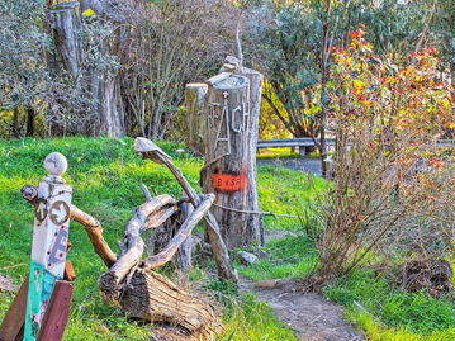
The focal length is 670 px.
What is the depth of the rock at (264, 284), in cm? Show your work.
Opposite edges: (253, 285), (279, 283)
Physical size ~ 27.3 cm
Size in the image = sqrt((279 - 253)**2 + (285 - 283)**2) = 26 px
Depth = focal length * physical size / size in the image = 670 * 27.3 / 26 = 703.5 cm
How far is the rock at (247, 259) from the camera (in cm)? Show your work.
Opposite edges: (237, 253), (257, 259)
Physical size ~ 26.3 cm
Size in the image = sqrt((257 - 237)**2 + (259 - 253)**2) = 21 px
Depth = focal length * physical size / size in the image = 670 * 26.3 / 21 = 839.1 cm
